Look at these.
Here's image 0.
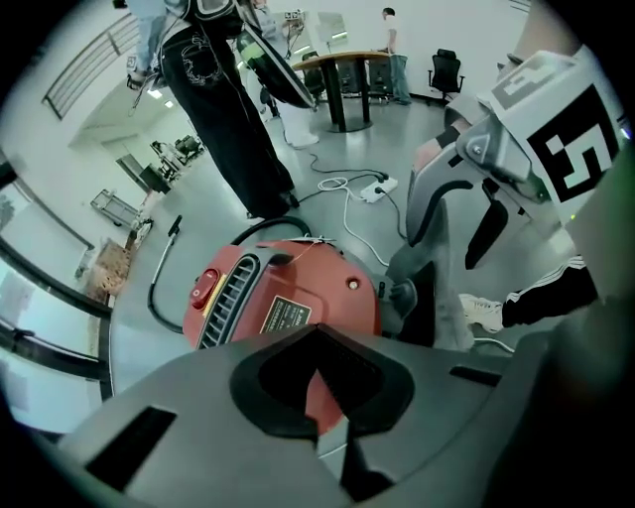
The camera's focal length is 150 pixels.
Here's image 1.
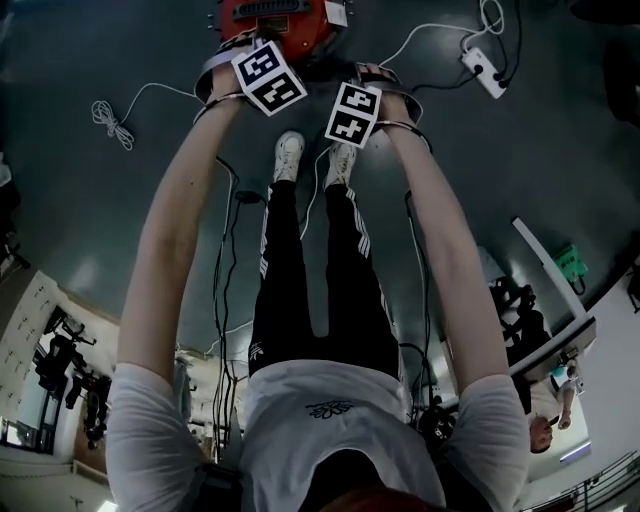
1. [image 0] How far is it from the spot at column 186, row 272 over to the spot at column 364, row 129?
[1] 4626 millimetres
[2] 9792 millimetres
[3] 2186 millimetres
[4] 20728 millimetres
3
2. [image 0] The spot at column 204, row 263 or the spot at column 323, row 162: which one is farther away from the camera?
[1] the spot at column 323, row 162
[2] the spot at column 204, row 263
1
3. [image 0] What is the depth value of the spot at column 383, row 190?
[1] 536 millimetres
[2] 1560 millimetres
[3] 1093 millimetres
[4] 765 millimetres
4
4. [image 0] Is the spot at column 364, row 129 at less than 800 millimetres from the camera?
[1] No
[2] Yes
1
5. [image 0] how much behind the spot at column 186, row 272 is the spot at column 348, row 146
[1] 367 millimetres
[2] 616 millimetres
1
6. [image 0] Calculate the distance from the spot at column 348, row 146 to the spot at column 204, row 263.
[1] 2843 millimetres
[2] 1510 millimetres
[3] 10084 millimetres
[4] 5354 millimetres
2
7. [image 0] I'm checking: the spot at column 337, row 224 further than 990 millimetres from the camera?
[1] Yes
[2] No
2
